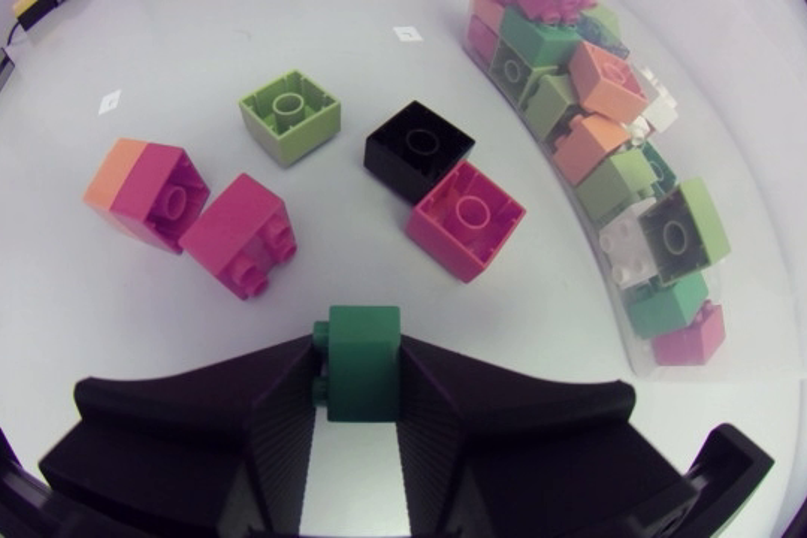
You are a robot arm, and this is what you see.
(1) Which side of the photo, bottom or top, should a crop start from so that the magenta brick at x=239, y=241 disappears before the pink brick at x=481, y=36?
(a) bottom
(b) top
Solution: a
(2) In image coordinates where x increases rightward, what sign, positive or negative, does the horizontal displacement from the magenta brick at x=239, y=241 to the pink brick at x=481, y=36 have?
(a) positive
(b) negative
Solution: a
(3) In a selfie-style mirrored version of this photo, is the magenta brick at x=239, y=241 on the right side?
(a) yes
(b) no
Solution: a
